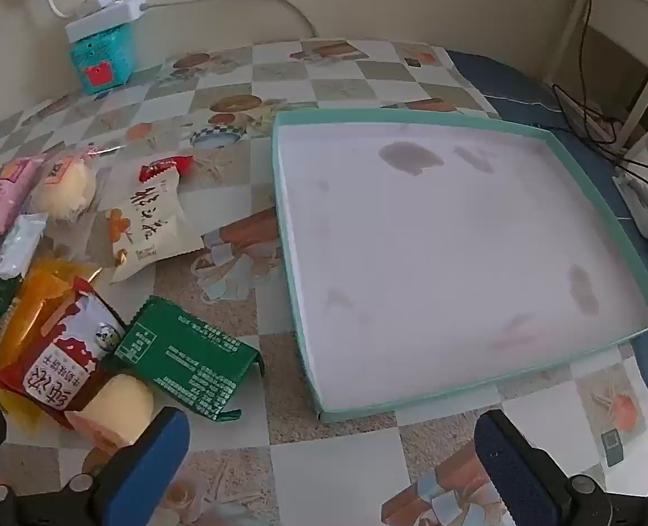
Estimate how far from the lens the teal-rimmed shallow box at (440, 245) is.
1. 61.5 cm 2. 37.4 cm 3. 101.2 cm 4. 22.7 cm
4. 22.7 cm
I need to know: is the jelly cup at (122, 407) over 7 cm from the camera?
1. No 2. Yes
2. Yes
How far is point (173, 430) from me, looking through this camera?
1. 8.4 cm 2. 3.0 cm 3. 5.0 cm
1. 8.4 cm
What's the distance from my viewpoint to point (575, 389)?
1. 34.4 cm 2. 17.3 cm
2. 17.3 cm
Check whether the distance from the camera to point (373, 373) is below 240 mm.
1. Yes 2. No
1. Yes
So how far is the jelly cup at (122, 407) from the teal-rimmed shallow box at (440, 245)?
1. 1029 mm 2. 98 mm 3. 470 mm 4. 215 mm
4. 215 mm
